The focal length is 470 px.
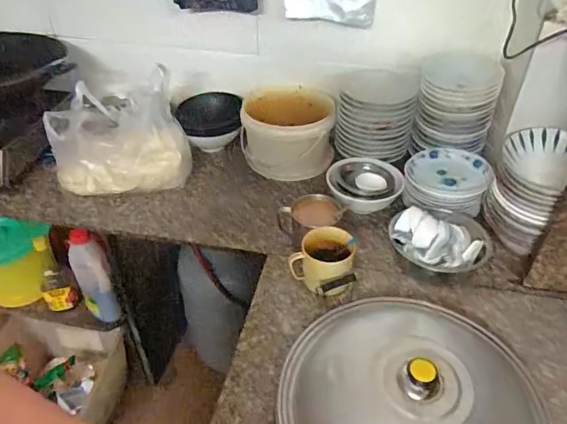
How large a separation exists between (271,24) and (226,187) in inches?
16.69

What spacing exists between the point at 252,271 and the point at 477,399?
0.687 meters

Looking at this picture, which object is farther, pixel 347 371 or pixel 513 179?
pixel 513 179

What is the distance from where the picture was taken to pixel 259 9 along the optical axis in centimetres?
113.2

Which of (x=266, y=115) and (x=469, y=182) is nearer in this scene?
(x=469, y=182)

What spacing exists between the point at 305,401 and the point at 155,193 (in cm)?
64.9

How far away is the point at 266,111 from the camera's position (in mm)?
1407

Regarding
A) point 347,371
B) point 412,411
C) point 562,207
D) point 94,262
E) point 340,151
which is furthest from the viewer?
point 94,262

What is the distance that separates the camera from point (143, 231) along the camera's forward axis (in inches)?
41.48

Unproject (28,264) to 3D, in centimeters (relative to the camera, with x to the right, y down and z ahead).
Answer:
(-72.1, 14.8, 132.6)

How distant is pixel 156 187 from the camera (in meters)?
1.134

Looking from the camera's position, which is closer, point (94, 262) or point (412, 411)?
point (412, 411)

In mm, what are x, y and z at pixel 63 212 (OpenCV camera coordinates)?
(-528, 2, 1124)

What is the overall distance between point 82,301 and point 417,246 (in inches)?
36.94

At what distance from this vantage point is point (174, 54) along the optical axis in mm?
1330

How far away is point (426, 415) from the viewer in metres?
0.626

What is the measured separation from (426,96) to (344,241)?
40.8 centimetres

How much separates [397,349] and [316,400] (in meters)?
0.142

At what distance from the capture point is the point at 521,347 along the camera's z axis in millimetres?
863

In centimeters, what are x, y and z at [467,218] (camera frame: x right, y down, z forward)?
(38.3, 1.4, 97.9)

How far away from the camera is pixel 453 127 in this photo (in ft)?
3.531

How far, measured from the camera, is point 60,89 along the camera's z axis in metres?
1.301

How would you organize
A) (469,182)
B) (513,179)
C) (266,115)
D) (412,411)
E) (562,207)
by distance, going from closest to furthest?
(412,411) < (562,207) < (513,179) < (469,182) < (266,115)
